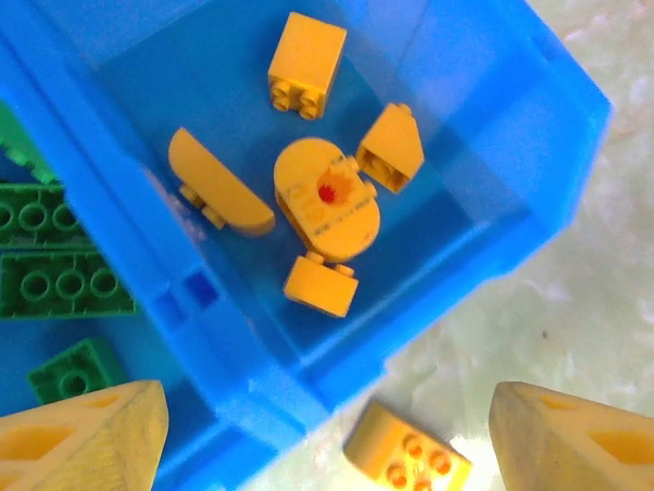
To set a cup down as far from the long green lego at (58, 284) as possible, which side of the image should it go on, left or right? right
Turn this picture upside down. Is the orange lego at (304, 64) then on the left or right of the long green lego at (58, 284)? left
